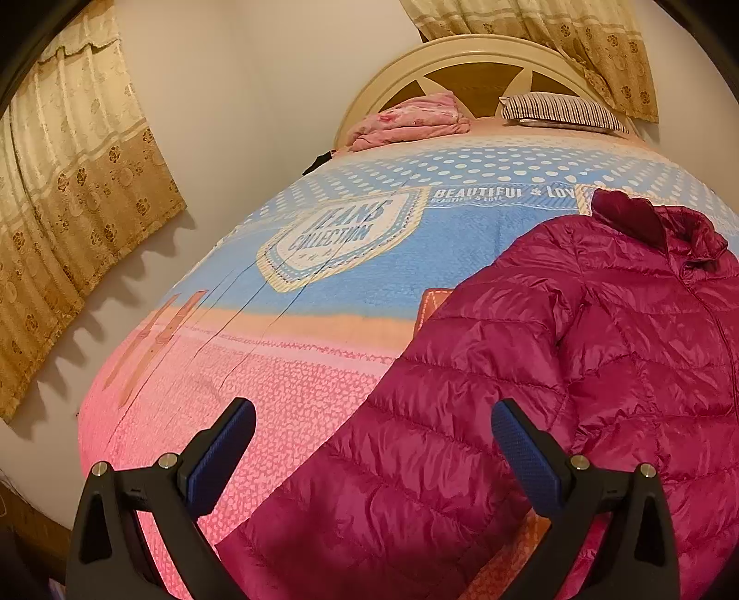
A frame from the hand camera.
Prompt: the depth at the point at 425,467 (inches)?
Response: 6.2

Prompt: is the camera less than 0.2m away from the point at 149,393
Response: no

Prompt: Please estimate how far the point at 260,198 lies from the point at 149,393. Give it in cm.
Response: 177.2

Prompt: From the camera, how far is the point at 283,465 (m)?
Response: 0.194

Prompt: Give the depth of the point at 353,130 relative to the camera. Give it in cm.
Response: 115.0

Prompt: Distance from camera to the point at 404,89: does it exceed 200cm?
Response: no

